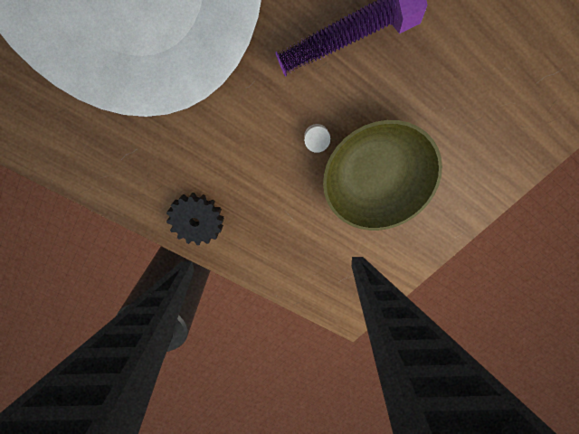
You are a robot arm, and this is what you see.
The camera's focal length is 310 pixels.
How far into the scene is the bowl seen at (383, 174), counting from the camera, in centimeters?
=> Estimated at 30.1 centimeters.
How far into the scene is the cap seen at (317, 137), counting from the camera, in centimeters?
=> Estimated at 27.6 centimeters.
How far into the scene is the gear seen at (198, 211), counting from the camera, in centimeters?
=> Estimated at 31.2 centimeters.
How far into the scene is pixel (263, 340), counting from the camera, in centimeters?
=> Estimated at 167.5 centimeters.
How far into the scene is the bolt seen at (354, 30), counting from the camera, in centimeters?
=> Estimated at 22.6 centimeters.
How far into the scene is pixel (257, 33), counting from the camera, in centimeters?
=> Estimated at 24.7 centimeters.
